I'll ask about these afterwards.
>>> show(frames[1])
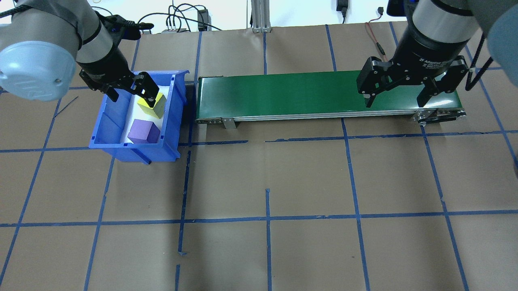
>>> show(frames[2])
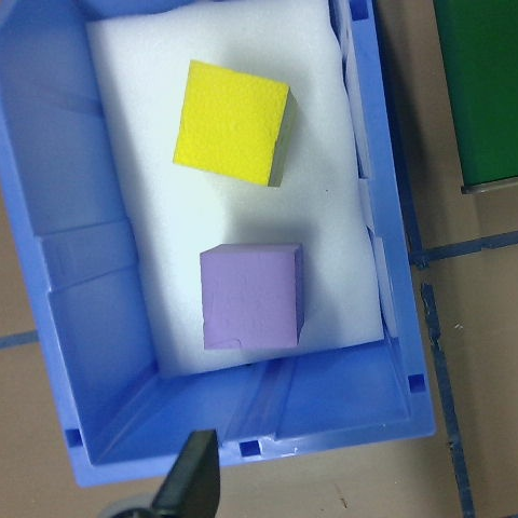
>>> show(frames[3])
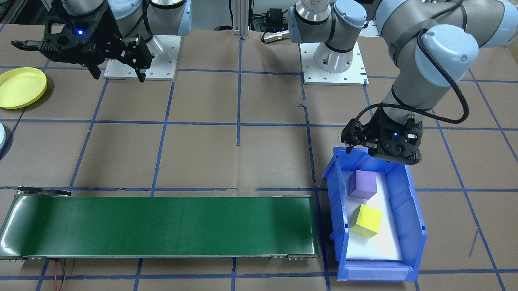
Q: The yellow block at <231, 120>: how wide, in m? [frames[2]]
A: 0.059 m
